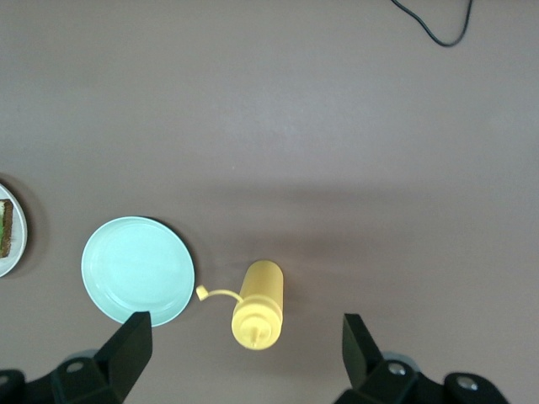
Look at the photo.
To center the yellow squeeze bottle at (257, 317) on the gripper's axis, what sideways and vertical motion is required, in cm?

left: 0.4 and down: 10.2

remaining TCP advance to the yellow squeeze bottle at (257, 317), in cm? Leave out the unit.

21.3

